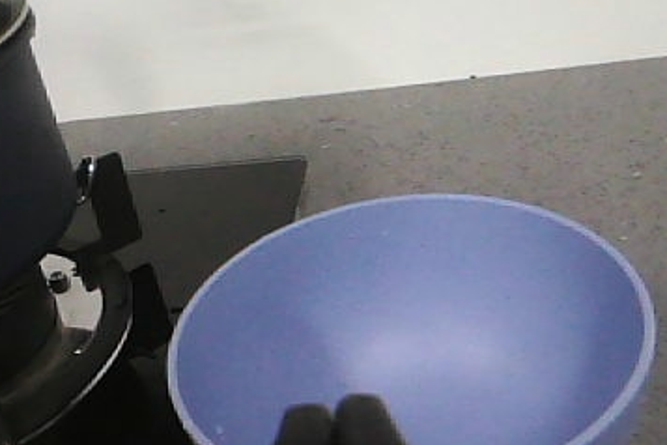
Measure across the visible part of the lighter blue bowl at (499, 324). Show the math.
Real span ≈ 14.7 cm
Edges: (187, 308), (635, 410)
Apparent span = √((635 − 187)² + (410 − 308)²) = 459 px
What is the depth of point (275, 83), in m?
0.640
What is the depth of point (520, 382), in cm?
34.2
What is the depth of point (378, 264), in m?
0.354
